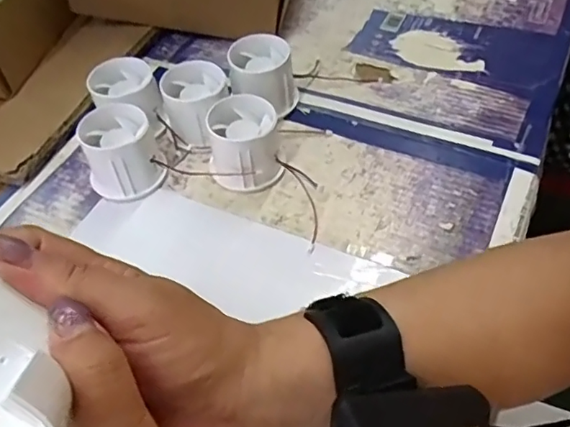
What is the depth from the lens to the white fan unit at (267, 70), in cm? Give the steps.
Edge pixels: (278, 36), (278, 117)
Physical size parallel to the image plane ≈ 6.7 cm
Apparent size = 117 - 36 = 81 px
Focal length ≈ 550 px
Distance = focal length · physical size / apparent size = 550 · 6.7 / 81 = 45.5 cm
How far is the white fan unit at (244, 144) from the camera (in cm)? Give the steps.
Edge pixels: (244, 94), (244, 191)
Physical size parallel to the image plane ≈ 7.3 cm
Apparent size = 191 - 94 = 97 px
Distance = focal length · physical size / apparent size = 550 · 7.3 / 97 = 41.4 cm
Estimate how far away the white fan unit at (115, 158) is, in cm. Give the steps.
Edge pixels: (107, 104), (136, 199)
Physical size parallel to the image plane ≈ 7.5 cm
Apparent size = √((136 - 107)² + (199 - 104)²) = 99 px
Distance = focal length · physical size / apparent size = 550 · 7.5 / 99 = 41.7 cm
